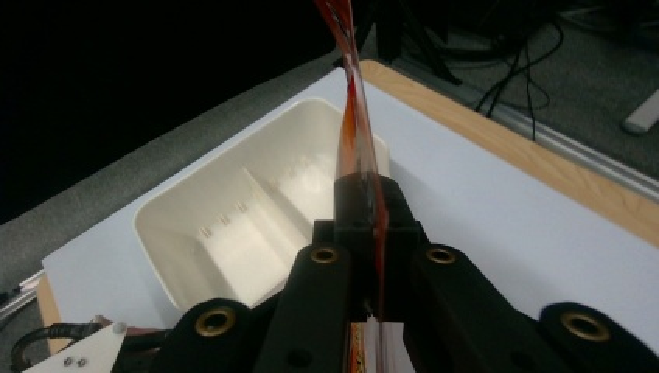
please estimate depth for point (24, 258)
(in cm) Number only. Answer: 122.3
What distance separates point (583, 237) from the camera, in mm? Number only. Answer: 340
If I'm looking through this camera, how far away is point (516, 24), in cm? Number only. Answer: 139.0
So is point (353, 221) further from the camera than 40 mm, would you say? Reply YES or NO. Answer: YES.
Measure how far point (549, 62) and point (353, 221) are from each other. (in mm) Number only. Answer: 1736
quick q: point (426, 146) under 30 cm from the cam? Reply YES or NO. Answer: NO.
